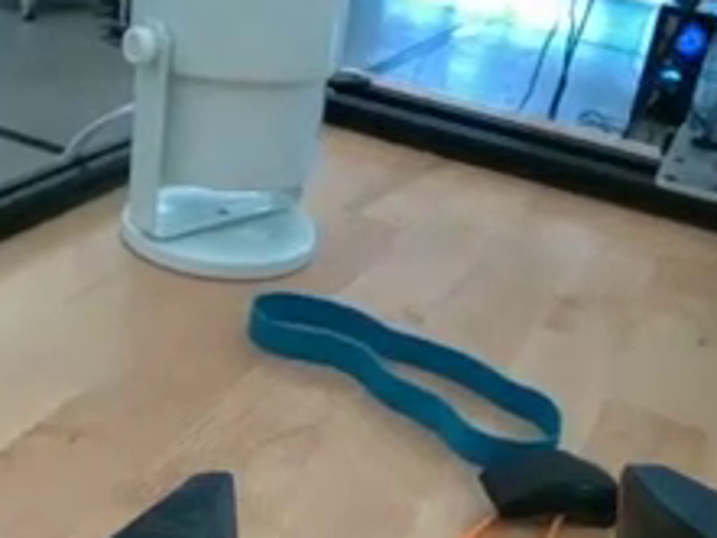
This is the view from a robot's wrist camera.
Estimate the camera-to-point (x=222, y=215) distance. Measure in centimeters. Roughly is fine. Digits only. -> 54
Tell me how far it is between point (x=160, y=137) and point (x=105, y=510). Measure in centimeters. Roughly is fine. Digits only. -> 21
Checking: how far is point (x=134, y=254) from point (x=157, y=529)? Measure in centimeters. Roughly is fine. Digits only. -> 46
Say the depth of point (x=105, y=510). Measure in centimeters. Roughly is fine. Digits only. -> 35
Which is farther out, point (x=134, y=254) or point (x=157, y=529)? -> point (x=134, y=254)
